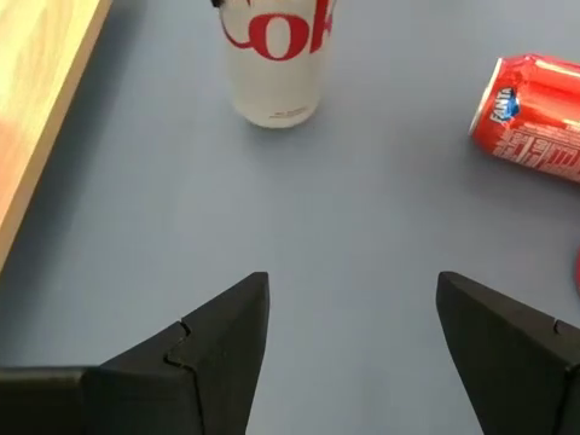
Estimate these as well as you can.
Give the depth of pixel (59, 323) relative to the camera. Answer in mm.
About 243mm.

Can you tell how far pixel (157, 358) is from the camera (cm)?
Close to 6.2cm.

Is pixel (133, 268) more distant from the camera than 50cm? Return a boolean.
false

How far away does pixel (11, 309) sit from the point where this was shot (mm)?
The camera is 252mm from pixel (11, 309).

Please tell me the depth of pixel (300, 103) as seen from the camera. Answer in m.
Estimated at 0.252m.

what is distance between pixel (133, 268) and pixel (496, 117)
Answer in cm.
Close to 24.2cm.

